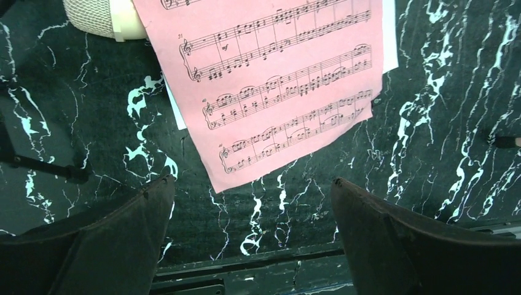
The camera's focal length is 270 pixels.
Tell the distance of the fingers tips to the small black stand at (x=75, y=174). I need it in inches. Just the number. 7.2
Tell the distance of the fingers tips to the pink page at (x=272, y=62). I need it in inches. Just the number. 5.0
